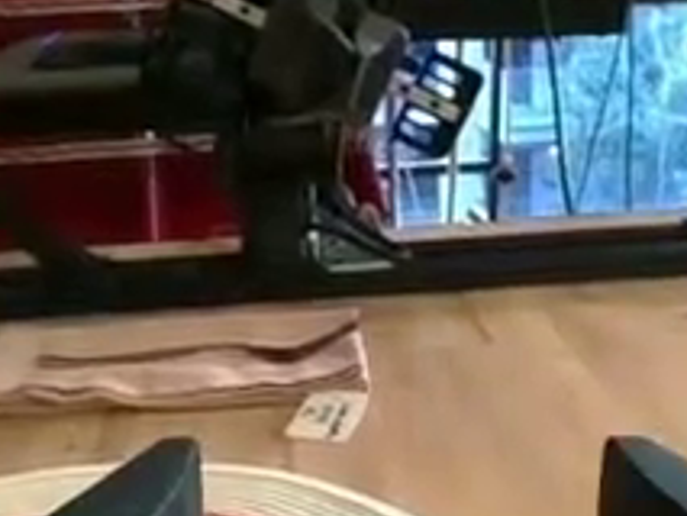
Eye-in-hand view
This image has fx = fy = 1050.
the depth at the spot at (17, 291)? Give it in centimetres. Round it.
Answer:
The spot at (17, 291) sits about 77cm away.
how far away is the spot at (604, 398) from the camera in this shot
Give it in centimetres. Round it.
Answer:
About 58cm from the camera.
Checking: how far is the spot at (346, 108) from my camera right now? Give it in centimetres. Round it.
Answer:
Maybe 57cm.
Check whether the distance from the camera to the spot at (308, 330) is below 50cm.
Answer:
No
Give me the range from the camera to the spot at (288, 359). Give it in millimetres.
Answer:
That's 644mm.
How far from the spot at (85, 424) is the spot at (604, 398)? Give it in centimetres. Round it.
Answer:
I get 28cm.
